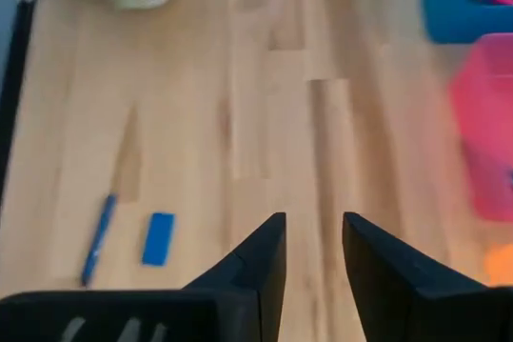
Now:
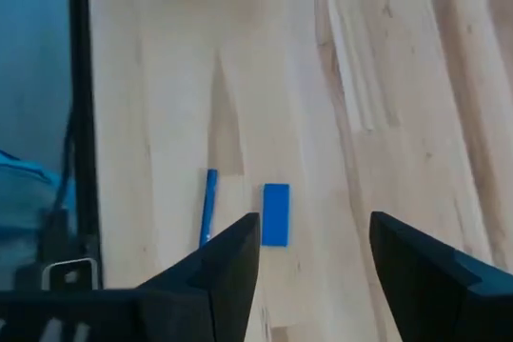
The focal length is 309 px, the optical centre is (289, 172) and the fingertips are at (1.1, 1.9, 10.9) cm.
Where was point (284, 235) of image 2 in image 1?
[163, 257]
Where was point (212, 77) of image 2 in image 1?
[127, 118]
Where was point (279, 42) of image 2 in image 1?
[187, 99]
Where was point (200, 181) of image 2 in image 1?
[99, 204]
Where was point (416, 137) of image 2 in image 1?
[281, 189]
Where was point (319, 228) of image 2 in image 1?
[193, 254]
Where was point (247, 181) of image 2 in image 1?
[140, 208]
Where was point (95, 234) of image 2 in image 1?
out of view
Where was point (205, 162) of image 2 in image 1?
[108, 187]
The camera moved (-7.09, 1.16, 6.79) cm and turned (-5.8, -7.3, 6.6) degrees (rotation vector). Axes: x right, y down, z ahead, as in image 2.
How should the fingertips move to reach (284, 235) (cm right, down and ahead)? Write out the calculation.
In image 1: (163, 257)
Lens distortion: small
Corrected for the turn = (163, 257) rotated by (5.8, 7.3, -6.6) degrees = (217, 232)
Parallax in x = 217 - 284 = -67 px
Pixels from centre = 217 - 289 = -72 px
Depth = (focal length * move right - pixels from centre * move ahead) / parallax = (309 * (-7.09) - (-72) * 6.79) / (-67) = (-2190.81 - (-488.88)) / (-67) = -1701.93 / (-67) = 25.4 cm
Right of the camera = (x - centre x) * depth / focal length = (284 - 289) * 25.4 / 309 = -0.4 cm
Down from the camera = (y - centre y) * depth / focal length = (235 - 172) * 25.4 / 309 = 5.2 cm
From the fingertips = (right, down, depth) - fingertips = (-0.4, 5.2, 25.4) - (1.1, 1.9, 10.9) = (-1.5, 3.3, 14.5) cm
Is that point where the fingertips would close? no
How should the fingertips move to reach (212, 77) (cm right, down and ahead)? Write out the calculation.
In image 1: (127, 118)
Lens distortion: small
Corrected for the turn = (127, 118) rotated by (5.8, 7.3, -6.6) degrees = (165, 105)
Parallax in x = 165 - 212 = -47 px
Pixels from centre = 165 - 289 = -124 px
Depth = (focal length * move right - pixels from centre * move ahead) / parallax = (309 * (-7.09) - (-124) * 6.79) / (-47) = (-2190.81 - (-841.96)) / (-47) = -1348.85 / (-47) = 28.7 cm
Right of the camera = (x - centre x) * depth / focal length = (212 - 289) * 28.7 / 309 = -7.2 cm
Down from the camera = (y - centre y) * depth / focal length = (77 - 172) * 28.7 / 309 = -8.8 cm
From the fingertips = (right, down, depth) - fingertips = (-7.2, -8.8, 28.7) - (1.1, 1.9, 10.9) = (-8.3, -10.7, 17.8) cm
Is that point where the fingertips would close? no
